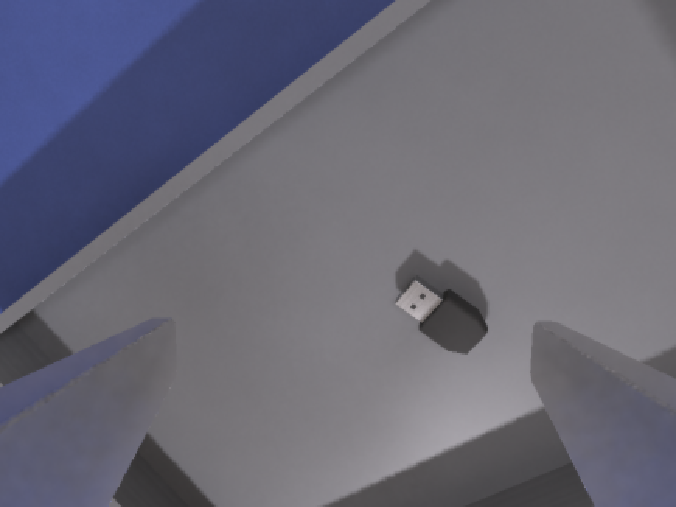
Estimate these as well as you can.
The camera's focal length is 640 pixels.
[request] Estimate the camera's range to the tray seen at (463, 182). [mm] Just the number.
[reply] 207
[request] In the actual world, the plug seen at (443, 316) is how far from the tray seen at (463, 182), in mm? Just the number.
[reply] 46
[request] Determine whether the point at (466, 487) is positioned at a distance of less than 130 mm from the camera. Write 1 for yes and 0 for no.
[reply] 0
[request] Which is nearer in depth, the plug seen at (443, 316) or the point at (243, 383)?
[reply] plug seen at (443, 316)
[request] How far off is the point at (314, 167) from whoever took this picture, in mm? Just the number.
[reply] 216
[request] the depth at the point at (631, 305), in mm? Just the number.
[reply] 212
